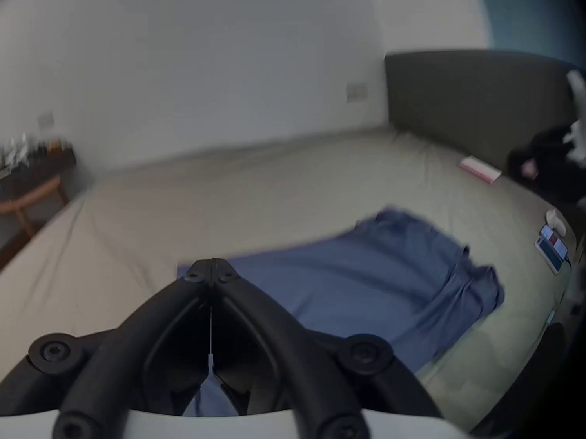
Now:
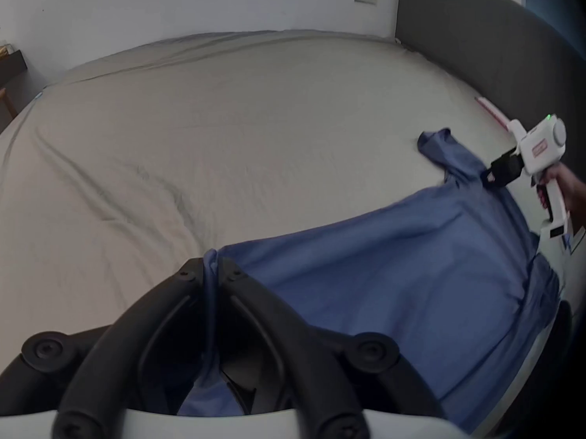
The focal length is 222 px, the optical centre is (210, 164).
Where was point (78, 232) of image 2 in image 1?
[128, 293]
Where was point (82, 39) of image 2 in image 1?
[123, 145]
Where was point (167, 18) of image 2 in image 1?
[192, 133]
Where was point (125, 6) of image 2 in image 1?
[158, 122]
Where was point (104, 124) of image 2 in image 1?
[145, 226]
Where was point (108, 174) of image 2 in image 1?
[149, 261]
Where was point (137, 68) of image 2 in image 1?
[168, 179]
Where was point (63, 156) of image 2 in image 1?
[116, 245]
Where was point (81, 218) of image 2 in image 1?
[130, 286]
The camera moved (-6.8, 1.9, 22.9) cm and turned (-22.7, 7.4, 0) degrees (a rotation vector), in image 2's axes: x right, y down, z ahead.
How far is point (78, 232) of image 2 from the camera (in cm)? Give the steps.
In image 1: (128, 293)
Lens distortion: too large to triangulate
Depth: about 26.6 cm
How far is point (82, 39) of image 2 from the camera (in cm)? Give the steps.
In image 1: (123, 145)
Lens distortion: too large to triangulate
Depth: about 93.4 cm
